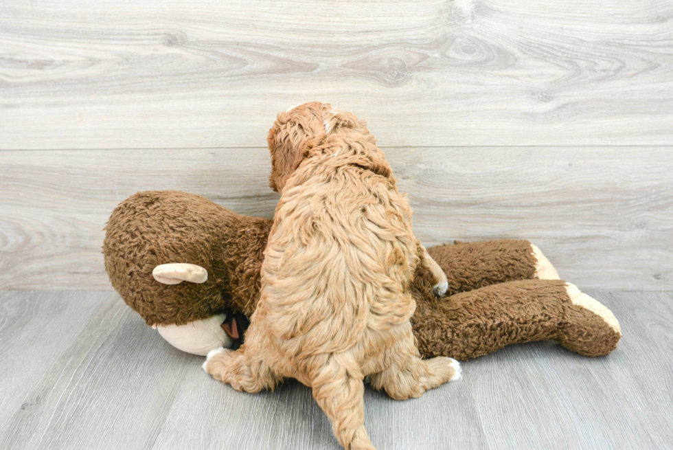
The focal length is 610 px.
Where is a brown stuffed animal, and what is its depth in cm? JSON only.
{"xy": [226, 261], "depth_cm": 64.5}
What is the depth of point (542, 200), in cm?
76.9
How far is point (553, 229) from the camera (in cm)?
78.4
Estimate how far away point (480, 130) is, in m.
0.736
